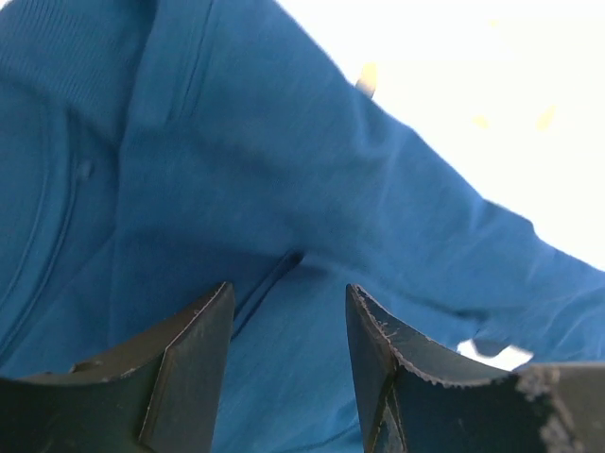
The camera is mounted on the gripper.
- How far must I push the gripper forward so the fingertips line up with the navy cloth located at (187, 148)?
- 1.1 inches in the pointing direction.
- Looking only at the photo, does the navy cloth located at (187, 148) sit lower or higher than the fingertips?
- The navy cloth located at (187, 148) is higher in the photo.
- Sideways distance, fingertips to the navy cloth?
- Maybe 1.4 inches left.
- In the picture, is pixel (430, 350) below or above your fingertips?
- Pixel (430, 350) appears below the fingertips in the picture.
